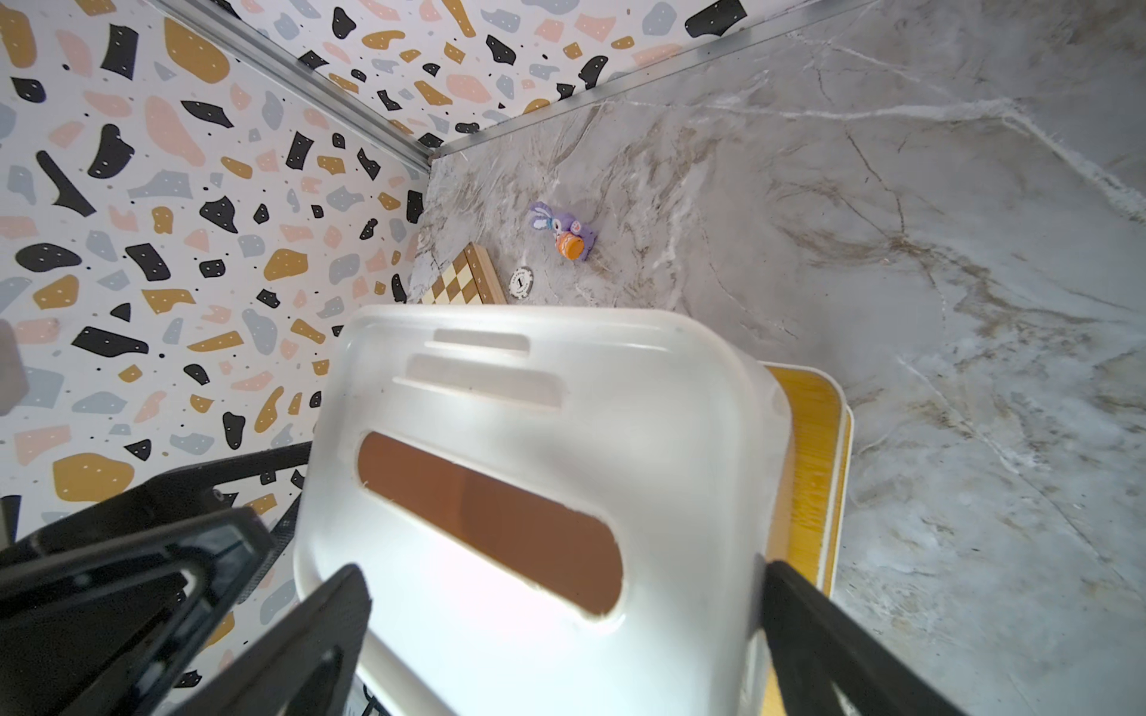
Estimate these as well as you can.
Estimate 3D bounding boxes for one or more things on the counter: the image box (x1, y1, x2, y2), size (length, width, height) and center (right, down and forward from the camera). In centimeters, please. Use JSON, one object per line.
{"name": "purple rabbit figurine", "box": [529, 202, 597, 261], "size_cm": [8.9, 3.8, 3.9], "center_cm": [-1.2, -14.1, 47.0]}

